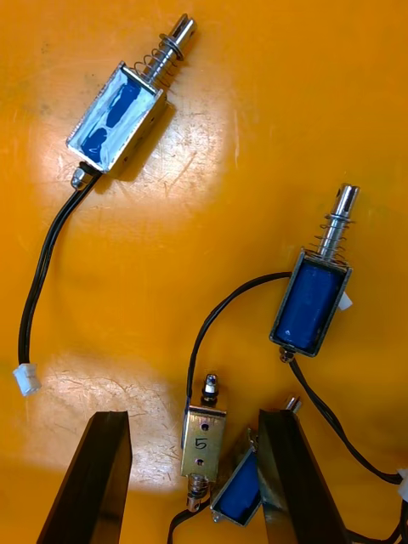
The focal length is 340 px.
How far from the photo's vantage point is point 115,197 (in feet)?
0.383

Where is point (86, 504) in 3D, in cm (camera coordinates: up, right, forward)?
(-5.0, -2.3, 6.9)

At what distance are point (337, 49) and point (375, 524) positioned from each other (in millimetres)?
173

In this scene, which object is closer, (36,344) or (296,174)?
(296,174)

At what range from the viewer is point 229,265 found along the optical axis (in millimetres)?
117

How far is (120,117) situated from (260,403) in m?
0.110

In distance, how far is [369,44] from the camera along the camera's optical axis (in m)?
0.100

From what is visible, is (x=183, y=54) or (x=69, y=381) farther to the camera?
(x=69, y=381)

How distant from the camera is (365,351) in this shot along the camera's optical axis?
117 millimetres

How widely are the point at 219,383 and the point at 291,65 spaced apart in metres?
0.112

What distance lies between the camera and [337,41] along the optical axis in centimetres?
10.1

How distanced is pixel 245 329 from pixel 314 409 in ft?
0.134

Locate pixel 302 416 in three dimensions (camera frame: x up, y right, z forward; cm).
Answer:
(-5.8, 4.0, 12.6)

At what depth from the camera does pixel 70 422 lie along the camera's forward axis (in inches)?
5.39

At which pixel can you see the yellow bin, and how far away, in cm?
(256, 103), 10.7 cm

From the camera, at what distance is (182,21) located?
0.323 ft

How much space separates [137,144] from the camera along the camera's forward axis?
106 mm
